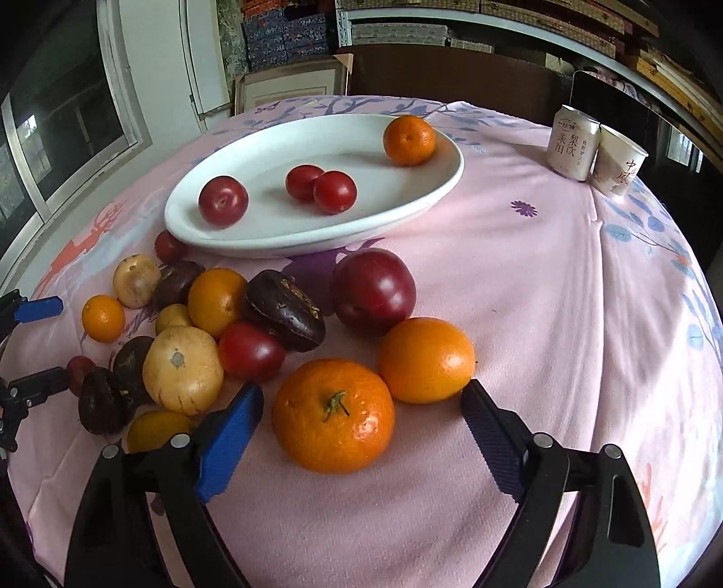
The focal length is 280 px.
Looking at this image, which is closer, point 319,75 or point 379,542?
point 379,542

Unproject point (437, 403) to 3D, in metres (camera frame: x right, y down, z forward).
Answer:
(0.033, 0.042, 0.116)

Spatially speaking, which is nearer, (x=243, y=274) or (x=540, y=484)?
(x=540, y=484)

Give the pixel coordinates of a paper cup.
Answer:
[619,168]

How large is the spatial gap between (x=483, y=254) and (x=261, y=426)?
163 mm

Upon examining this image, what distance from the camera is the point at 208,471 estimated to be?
6.1 centimetres

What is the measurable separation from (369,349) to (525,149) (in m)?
0.356

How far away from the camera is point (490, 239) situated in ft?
0.582

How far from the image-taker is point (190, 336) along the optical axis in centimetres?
10.9

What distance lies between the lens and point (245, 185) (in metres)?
0.238

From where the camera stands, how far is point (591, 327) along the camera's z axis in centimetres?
12.8

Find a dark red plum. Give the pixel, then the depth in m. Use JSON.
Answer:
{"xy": [373, 290], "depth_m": 0.115}

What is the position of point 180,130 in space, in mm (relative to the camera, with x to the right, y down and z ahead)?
(-879, -856, 919)

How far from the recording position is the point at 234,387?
12.4 cm

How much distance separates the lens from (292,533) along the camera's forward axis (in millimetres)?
83

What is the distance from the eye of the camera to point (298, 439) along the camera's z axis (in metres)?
0.083

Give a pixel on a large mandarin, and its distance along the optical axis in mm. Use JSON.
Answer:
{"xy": [333, 416], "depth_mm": 83}

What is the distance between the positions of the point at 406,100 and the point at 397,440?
533 mm

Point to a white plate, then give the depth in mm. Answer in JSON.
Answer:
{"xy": [253, 244], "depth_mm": 128}

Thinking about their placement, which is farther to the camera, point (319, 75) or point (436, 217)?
point (319, 75)

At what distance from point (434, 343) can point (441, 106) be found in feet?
1.568

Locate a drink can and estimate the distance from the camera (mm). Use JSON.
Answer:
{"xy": [572, 143], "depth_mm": 212}
